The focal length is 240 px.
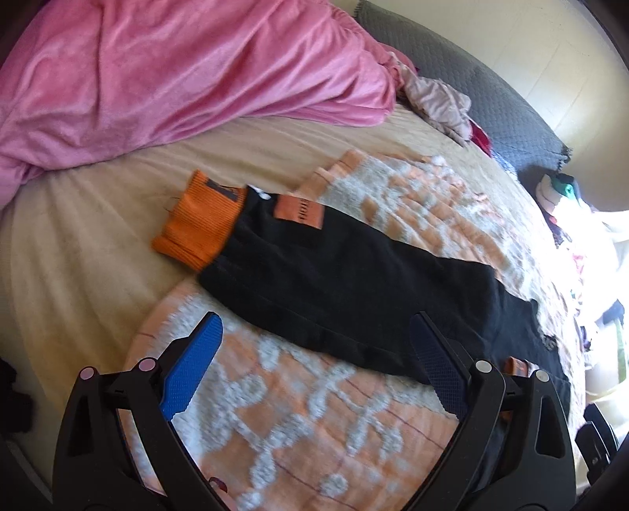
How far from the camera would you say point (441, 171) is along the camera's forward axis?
1.312 feet

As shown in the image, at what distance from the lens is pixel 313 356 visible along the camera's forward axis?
0.487 ft

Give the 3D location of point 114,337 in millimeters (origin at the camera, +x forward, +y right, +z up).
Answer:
(105, -123, -54)

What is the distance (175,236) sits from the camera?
147 mm

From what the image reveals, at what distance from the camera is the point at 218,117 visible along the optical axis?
9.55 inches

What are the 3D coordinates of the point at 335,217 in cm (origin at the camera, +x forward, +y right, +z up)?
(22.0, 2.0, 3.1)

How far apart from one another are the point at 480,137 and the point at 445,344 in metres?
1.705

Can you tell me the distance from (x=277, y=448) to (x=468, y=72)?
86.63 inches

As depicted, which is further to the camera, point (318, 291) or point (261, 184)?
point (261, 184)

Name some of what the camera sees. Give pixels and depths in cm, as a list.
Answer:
- orange cuff [201,224]: 15.6 cm
- pink duvet [177,75]: 15.4 cm

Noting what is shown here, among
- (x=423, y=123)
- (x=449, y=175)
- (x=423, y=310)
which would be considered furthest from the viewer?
(x=423, y=123)

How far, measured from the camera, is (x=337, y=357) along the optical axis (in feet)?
0.506

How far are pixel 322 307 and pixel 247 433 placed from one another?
9.9 cm

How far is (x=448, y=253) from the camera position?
0.263 meters

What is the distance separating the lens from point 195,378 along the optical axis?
0.078 m

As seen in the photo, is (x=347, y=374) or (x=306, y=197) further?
(x=306, y=197)

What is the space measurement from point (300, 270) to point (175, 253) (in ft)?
0.298

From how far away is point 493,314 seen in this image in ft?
0.700
